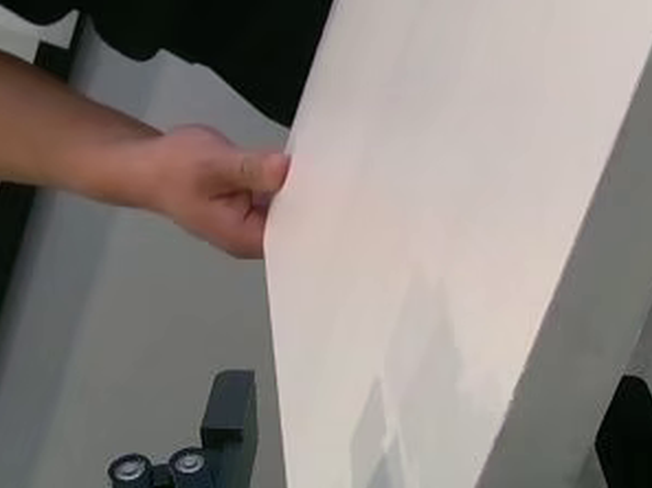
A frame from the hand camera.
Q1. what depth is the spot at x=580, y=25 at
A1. Approximately 5.6 in.

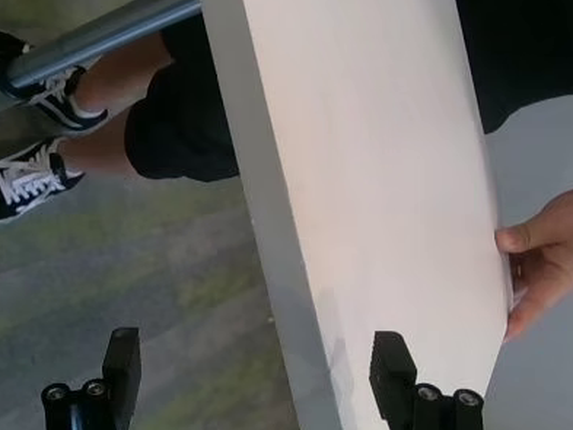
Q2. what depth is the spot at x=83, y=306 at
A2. Approximately 42.2 in.

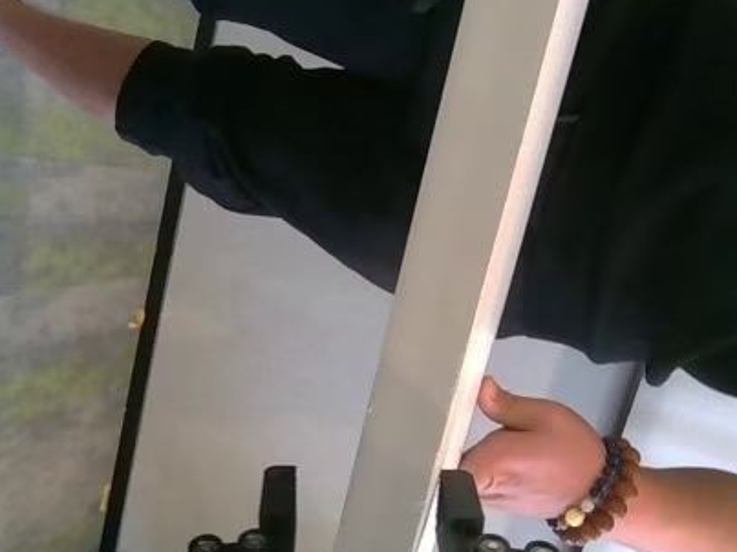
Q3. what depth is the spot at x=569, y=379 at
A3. Approximately 52.8 in.

